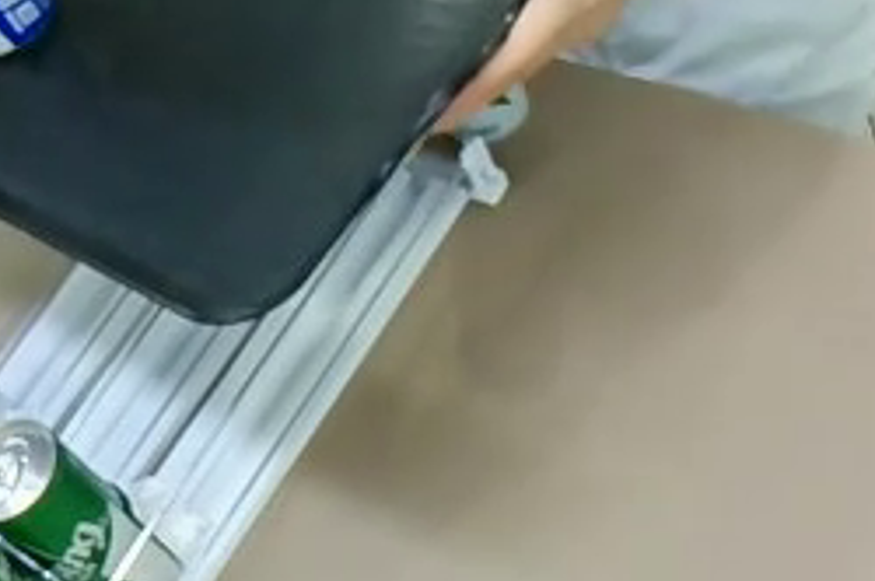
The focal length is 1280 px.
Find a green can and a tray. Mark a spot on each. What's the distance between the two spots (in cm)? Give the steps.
Green can: pixel (19, 481), depth ~ 54.3 cm
Tray: pixel (278, 1), depth ~ 57.2 cm
Gap in the image plane ~ 24.4 cm
Depth gap = 57.2 - 54.3 = 2.9 cm
Total distance = sqrt(gap in the image plane**2 + depth gap**2) = sqrt(24.4**2 + 2.9**2) = 24.6 cm
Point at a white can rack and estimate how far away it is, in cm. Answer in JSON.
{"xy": [183, 411], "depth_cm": 70.4}
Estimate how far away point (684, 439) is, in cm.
59.9
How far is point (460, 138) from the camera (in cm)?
73.2
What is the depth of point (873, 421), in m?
0.57
